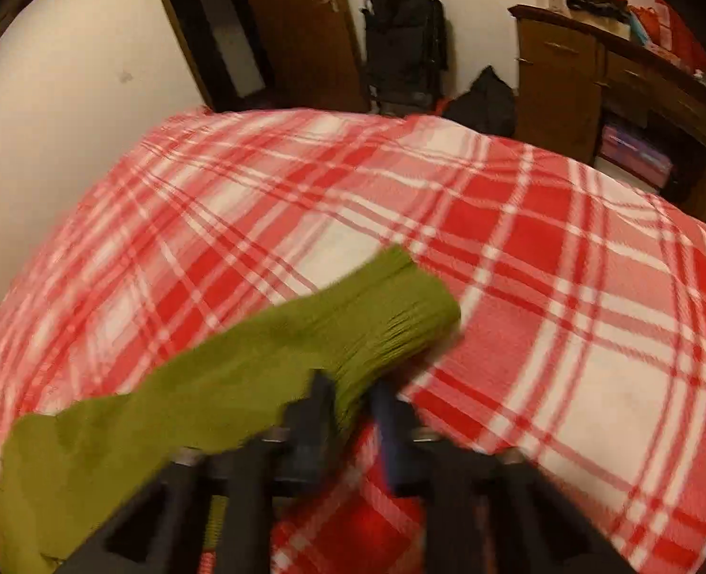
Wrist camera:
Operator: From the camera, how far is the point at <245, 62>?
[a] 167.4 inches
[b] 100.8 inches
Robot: b
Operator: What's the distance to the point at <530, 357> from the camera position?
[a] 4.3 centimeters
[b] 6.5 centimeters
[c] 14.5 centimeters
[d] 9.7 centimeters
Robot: d
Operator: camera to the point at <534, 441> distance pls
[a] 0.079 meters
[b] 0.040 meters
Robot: a
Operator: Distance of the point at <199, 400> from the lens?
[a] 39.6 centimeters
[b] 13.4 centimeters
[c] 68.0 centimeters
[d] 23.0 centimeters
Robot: b
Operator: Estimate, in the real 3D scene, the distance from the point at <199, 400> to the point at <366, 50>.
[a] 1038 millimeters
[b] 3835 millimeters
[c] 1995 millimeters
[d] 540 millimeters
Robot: c
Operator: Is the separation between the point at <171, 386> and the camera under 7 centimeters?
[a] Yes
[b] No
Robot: b
